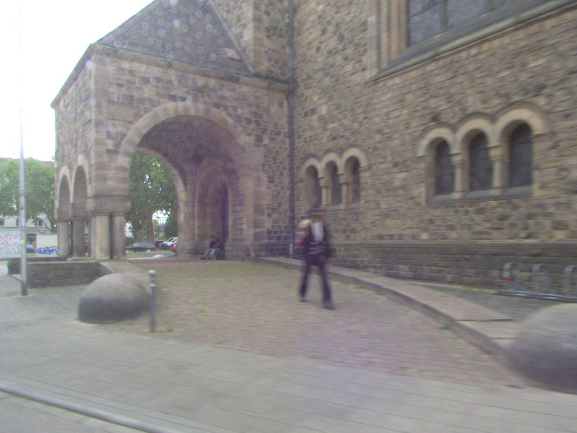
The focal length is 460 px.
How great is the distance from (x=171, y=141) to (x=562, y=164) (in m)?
14.3

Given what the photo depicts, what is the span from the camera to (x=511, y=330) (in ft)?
20.0

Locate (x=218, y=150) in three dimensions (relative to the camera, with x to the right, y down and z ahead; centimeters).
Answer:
(-274, -245, 1802)

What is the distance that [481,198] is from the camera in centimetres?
1133

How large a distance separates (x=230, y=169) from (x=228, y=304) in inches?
386

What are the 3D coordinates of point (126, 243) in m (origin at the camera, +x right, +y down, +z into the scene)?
(-4.95, 0.81, 14.04)

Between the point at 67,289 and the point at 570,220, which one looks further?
the point at 67,289

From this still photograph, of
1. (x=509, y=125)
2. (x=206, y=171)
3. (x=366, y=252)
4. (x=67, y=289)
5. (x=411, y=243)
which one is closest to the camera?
(x=509, y=125)

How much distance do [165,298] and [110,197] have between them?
17.8ft

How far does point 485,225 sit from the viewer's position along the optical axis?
36.8ft

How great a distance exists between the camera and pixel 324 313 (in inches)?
317

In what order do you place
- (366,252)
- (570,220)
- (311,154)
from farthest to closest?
(311,154) → (366,252) → (570,220)

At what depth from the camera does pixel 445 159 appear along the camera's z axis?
503 inches

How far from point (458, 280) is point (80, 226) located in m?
12.5

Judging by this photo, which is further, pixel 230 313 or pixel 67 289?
pixel 67 289

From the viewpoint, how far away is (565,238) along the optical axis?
980 centimetres

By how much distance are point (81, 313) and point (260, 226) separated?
930 centimetres

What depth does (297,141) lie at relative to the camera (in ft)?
57.3

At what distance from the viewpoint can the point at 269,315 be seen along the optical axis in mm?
8049

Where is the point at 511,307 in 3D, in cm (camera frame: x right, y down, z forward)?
(417, 164, 878)

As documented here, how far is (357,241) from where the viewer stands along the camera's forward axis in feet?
48.2

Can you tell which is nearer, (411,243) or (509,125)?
(509,125)

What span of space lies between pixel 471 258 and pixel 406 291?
331 cm
